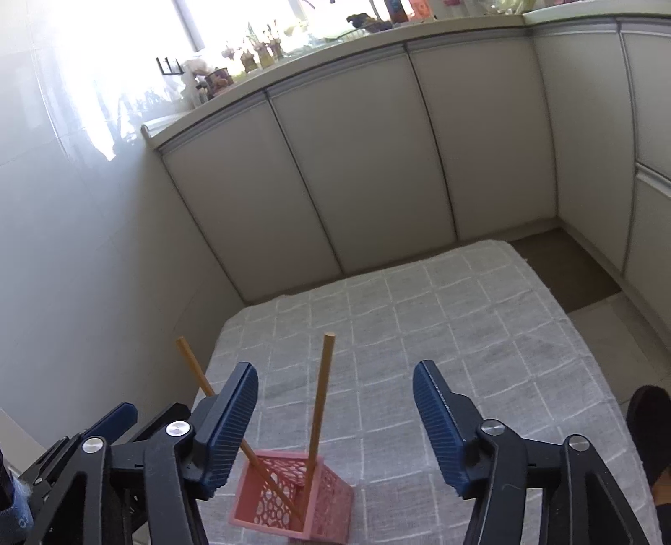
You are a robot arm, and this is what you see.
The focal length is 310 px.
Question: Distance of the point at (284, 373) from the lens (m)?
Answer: About 0.458 m from the camera.

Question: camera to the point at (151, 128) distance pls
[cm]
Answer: 77.0 cm, roughly.

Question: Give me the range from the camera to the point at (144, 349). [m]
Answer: About 0.622 m.

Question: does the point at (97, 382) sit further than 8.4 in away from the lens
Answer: yes

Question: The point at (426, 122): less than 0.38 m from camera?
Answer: no

